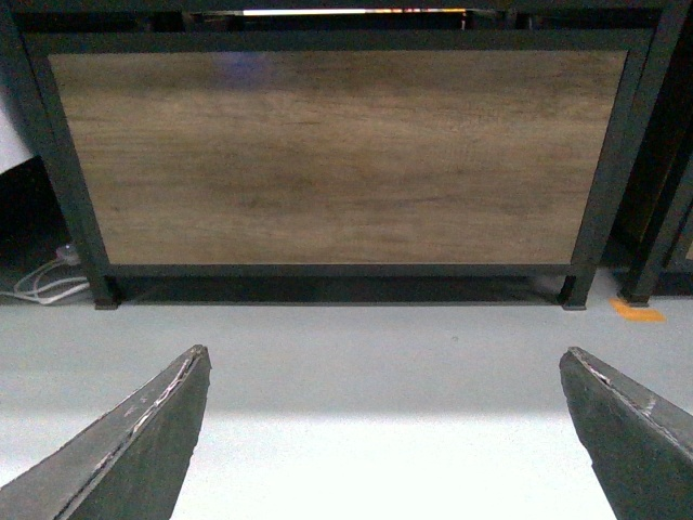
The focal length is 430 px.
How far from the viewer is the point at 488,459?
64.5 cm

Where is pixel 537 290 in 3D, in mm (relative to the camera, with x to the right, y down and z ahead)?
(434, 58, 978)

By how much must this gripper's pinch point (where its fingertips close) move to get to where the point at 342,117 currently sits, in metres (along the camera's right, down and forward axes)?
(-0.015, -0.279, 0.648)

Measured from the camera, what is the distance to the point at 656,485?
7.3 centimetres

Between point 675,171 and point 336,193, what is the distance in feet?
2.185

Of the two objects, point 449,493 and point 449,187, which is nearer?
point 449,493

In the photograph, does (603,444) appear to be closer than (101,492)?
No

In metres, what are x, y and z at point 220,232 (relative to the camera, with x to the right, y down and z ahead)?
(-0.257, -0.067, 0.877)

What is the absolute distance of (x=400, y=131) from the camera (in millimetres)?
760

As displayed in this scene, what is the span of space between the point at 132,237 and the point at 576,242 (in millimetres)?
916

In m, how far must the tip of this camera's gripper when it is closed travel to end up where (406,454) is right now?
0.622

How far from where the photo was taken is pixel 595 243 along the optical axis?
0.880 m

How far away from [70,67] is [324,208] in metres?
0.489

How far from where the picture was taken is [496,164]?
79.0cm

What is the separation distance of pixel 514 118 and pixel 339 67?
0.315m

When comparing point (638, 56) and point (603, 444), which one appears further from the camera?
point (638, 56)

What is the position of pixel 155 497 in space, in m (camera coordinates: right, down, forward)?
(-0.035, 0.042, 0.078)

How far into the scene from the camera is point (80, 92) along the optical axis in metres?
0.734

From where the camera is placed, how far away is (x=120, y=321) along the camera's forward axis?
90.8 centimetres

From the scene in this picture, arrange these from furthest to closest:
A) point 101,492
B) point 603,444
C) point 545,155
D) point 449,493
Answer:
1. point 545,155
2. point 449,493
3. point 603,444
4. point 101,492

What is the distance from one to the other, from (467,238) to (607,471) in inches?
32.36

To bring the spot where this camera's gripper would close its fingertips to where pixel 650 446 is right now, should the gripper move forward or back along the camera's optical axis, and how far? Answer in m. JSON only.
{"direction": "back", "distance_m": 0.026}

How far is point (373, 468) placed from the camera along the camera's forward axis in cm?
64.1

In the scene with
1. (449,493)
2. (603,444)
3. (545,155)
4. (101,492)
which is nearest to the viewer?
(101,492)

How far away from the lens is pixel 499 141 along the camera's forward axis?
0.768m

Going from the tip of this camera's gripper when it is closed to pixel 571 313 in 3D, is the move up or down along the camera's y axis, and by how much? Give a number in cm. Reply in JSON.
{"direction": "down", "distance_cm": 8.1}
